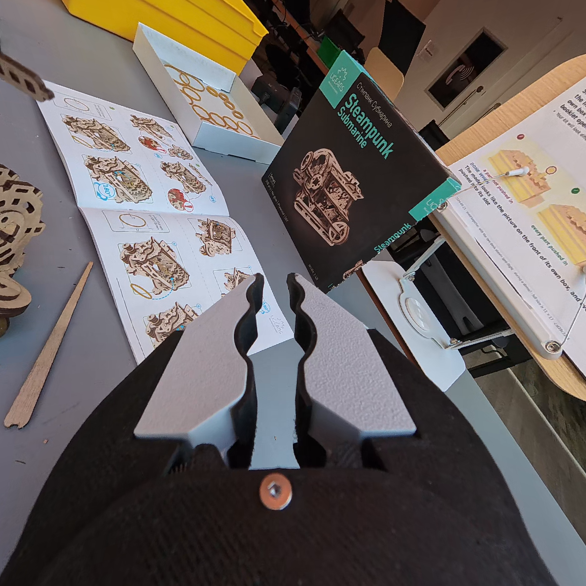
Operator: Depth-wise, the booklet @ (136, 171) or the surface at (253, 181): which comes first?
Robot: the booklet @ (136, 171)
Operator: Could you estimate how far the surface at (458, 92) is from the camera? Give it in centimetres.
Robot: roughly 395.2 centimetres
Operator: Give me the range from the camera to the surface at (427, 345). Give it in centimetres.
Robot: roughly 44.2 centimetres
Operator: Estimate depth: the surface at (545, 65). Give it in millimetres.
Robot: roughly 3451 millimetres
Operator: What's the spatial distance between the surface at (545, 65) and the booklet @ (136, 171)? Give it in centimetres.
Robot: roughly 513.2 centimetres
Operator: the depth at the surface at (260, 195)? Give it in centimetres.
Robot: roughly 37.8 centimetres
